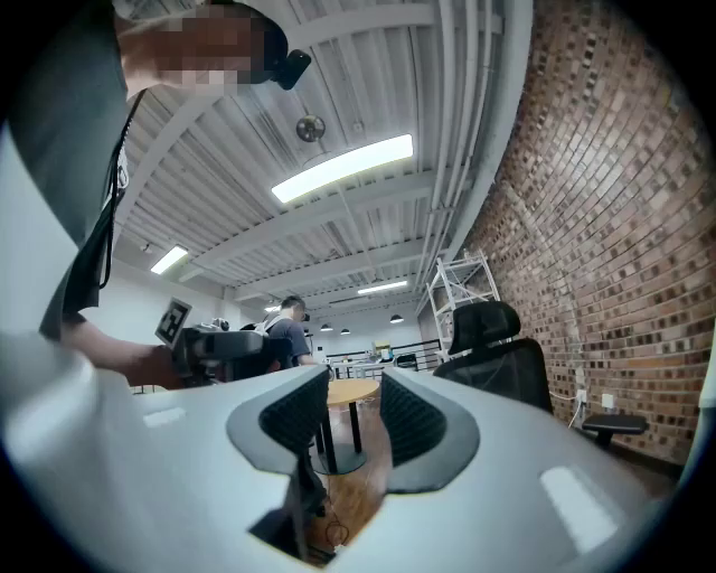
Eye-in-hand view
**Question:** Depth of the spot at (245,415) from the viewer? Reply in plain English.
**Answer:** In this image, the depth of the spot at (245,415) is roughly 0.04 m.

